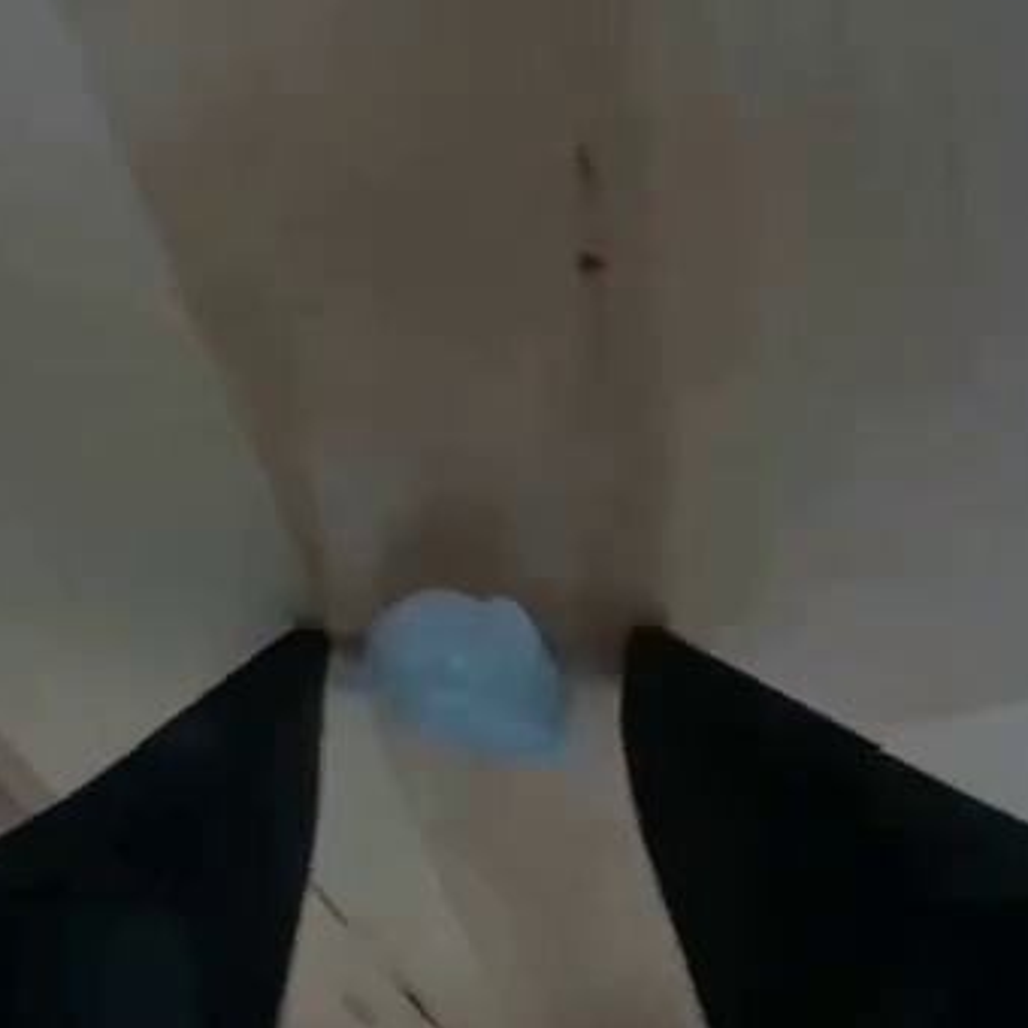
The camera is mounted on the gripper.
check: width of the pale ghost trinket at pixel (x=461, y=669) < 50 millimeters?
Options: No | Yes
Yes
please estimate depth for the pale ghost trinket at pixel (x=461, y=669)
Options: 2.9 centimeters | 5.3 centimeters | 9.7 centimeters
9.7 centimeters
